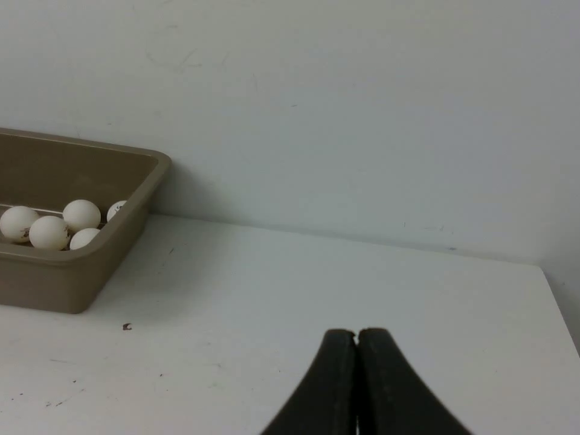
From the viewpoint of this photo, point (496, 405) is 47.0 cm away.
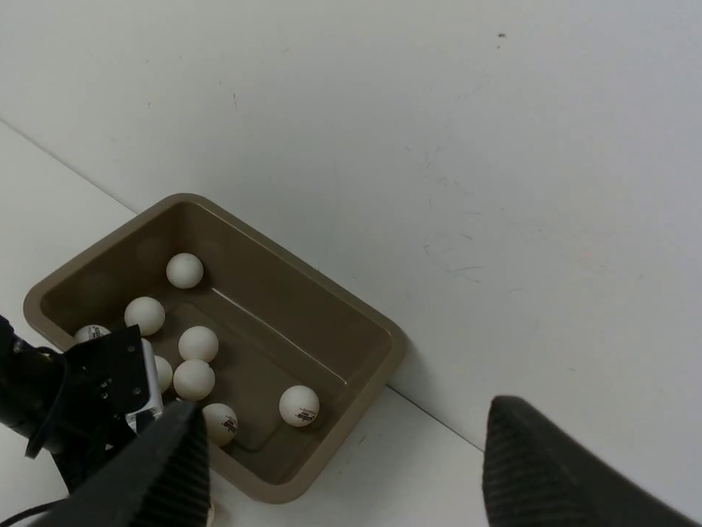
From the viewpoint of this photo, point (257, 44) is 56.9 cm away.
